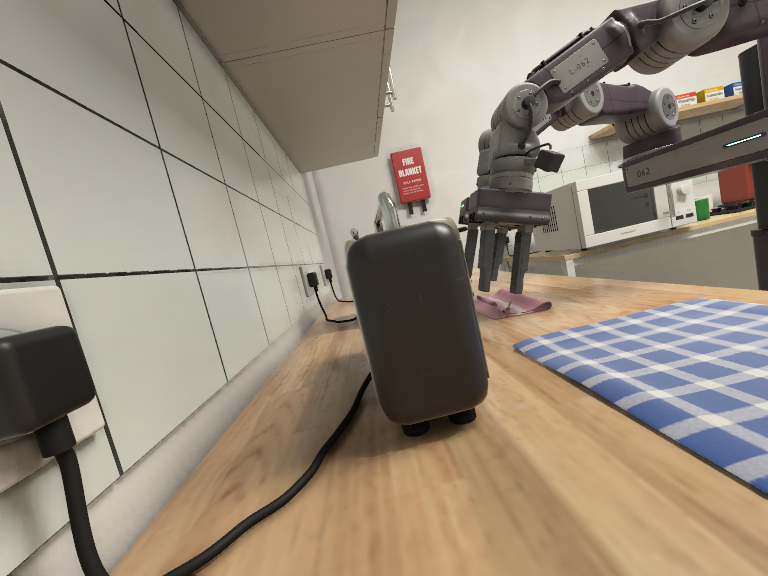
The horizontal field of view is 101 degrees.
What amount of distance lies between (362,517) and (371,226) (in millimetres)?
1763

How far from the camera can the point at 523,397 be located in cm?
25.8

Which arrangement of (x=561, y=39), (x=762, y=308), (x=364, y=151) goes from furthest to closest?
(x=561, y=39)
(x=364, y=151)
(x=762, y=308)

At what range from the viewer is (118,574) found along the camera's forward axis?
0.573 feet

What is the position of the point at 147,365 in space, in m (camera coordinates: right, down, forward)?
(-0.175, 0.057, 0.234)

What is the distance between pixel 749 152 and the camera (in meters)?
0.566

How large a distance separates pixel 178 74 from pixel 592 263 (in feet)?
7.247

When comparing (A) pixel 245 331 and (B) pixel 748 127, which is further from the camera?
(B) pixel 748 127

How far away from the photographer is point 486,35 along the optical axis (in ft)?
5.958

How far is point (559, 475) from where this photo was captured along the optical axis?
6.79 inches

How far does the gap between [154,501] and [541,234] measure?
1724mm

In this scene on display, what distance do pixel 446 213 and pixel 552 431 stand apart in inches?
70.14

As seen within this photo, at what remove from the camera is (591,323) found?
0.389 m

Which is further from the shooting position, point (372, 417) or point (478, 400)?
point (372, 417)

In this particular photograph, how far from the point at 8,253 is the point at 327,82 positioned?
0.702m

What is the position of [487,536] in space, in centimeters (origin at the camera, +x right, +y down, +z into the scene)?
(4.8, 11.5, 14.7)

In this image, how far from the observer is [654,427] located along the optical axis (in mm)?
188

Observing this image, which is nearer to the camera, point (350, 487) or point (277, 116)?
point (350, 487)

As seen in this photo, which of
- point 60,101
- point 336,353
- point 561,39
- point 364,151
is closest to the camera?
point 60,101

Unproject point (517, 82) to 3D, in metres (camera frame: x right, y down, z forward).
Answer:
(0.778, -1.197, 1.848)

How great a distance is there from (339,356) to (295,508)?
30.9 cm

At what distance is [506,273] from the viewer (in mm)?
992

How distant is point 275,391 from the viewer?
409 mm
